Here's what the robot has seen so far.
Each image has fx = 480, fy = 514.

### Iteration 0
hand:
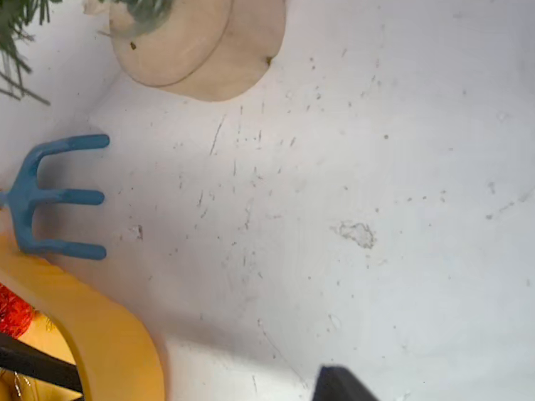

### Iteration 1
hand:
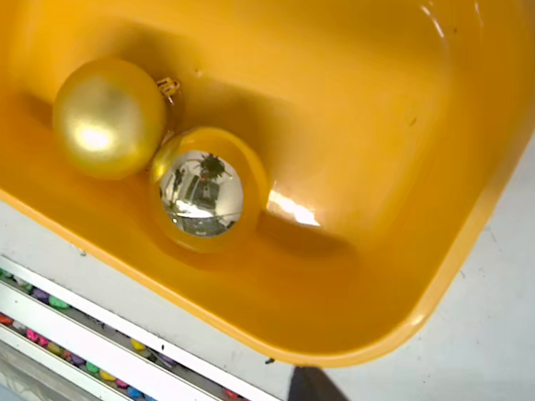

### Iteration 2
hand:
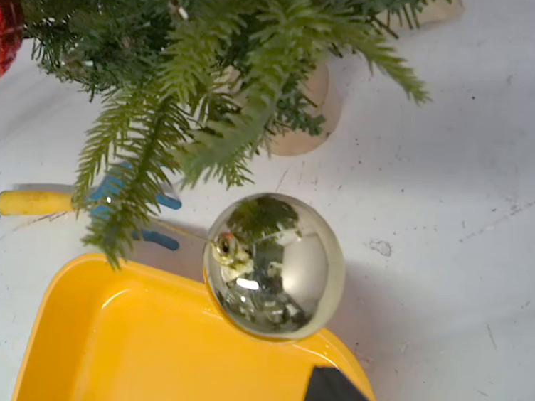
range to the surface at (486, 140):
37.9cm.
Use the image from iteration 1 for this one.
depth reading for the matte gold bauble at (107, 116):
22.3cm.
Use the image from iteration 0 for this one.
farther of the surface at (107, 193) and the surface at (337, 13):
The surface at (107, 193).
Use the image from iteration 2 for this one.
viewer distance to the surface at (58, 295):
38.6cm.
